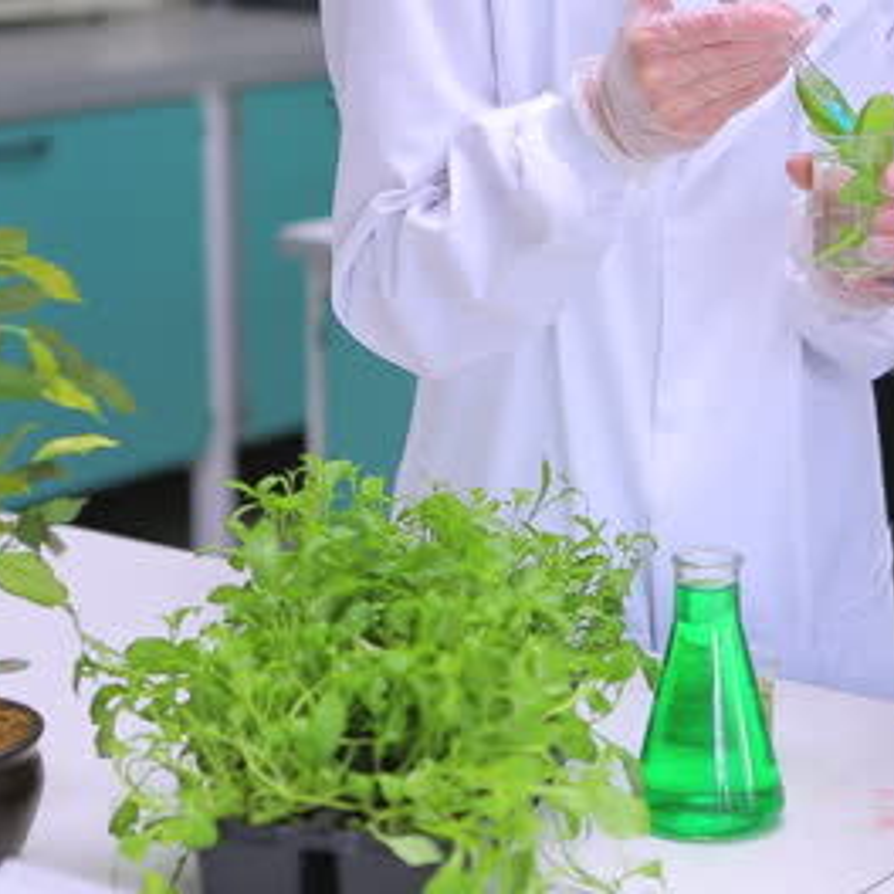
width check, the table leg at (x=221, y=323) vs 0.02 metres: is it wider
yes
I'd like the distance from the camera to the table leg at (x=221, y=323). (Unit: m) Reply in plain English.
It's 4.53 metres away.
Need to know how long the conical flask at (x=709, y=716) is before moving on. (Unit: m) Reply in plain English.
close to 0.15 metres
